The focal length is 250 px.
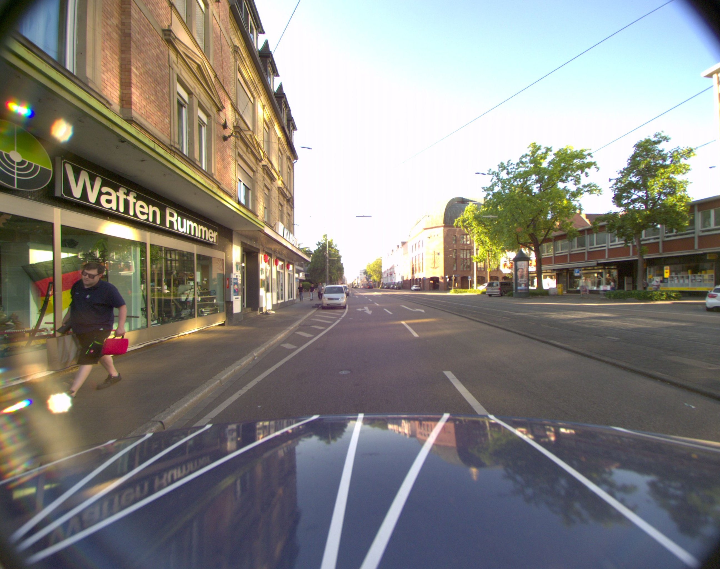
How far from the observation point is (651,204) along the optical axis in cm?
2155

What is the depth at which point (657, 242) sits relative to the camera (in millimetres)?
23337

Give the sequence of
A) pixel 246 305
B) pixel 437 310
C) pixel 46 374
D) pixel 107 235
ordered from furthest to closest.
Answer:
pixel 437 310 → pixel 246 305 → pixel 107 235 → pixel 46 374

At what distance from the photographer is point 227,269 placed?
9.53 meters

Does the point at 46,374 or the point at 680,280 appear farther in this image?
the point at 680,280

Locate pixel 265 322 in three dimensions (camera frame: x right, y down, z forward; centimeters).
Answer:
(-422, 153, 1114)

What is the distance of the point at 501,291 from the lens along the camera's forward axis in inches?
1221

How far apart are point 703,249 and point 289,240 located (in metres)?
32.3

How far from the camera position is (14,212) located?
344cm

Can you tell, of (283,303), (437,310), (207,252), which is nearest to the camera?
(207,252)

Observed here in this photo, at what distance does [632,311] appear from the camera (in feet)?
47.3

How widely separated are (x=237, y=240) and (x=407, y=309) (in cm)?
1046

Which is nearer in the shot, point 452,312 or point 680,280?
point 452,312

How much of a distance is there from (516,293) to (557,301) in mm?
4765

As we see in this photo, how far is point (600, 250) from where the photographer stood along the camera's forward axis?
92.6ft

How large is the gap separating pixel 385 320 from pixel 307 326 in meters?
3.59

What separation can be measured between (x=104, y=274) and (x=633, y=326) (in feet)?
49.8

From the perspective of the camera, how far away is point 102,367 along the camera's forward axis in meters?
3.26

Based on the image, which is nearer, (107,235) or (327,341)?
(107,235)

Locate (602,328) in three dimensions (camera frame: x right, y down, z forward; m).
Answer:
(7.91, 1.34, 8.30)

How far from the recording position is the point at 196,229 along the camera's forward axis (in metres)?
7.30

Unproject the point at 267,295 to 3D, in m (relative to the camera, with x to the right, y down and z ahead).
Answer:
(-4.93, 0.44, 13.24)

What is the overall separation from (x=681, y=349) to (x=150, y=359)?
38.7 ft
